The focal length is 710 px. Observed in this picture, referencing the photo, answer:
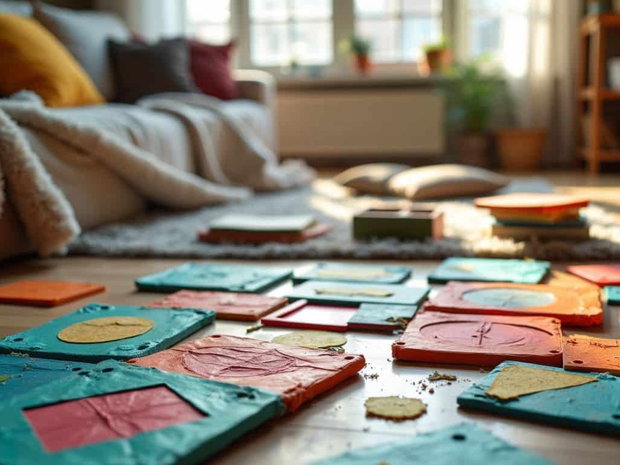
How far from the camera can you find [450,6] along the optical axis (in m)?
4.41

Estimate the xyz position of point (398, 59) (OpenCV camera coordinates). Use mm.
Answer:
(563, -1104, 4536)

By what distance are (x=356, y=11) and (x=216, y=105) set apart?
1820 millimetres

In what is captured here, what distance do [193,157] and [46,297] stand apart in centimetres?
151

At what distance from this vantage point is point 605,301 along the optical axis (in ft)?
4.36

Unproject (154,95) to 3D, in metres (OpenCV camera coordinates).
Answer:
(-0.68, -0.60, 3.15)

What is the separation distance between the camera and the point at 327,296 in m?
1.35

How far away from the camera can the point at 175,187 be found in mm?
2395

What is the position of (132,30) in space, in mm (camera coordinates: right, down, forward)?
(-974, -1112, 3968)

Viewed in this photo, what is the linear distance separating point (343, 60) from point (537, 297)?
3.52 m

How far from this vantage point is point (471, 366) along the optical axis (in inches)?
39.2

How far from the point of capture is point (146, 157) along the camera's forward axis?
7.38 ft

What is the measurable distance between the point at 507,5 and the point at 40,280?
11.3 feet

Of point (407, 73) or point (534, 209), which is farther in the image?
point (407, 73)

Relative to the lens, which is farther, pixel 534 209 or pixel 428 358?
pixel 534 209

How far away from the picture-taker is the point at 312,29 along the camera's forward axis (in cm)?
457

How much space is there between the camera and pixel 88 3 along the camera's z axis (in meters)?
4.08

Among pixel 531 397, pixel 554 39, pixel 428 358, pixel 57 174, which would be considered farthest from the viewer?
pixel 554 39

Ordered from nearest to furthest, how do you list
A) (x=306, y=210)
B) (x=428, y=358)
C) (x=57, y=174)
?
1. (x=428, y=358)
2. (x=57, y=174)
3. (x=306, y=210)

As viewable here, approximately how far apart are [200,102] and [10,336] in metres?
2.02

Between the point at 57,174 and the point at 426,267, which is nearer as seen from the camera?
the point at 426,267

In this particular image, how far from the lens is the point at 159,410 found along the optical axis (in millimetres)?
796

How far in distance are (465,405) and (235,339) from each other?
375mm
